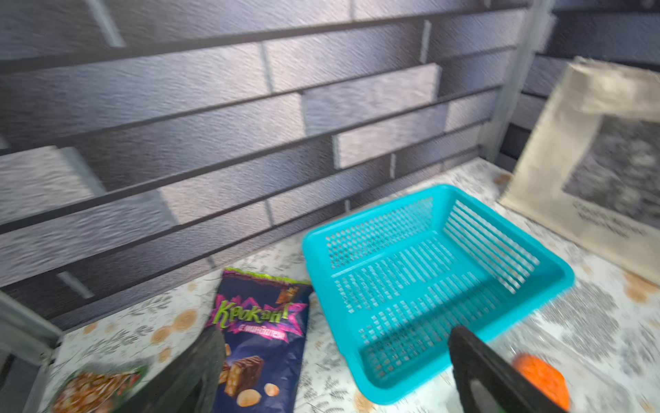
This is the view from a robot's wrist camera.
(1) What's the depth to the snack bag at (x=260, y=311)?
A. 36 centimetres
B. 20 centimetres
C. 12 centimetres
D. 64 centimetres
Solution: A
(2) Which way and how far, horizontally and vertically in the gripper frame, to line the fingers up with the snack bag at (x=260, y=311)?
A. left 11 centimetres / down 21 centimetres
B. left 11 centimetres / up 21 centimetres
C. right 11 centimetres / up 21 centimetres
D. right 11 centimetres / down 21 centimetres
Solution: A
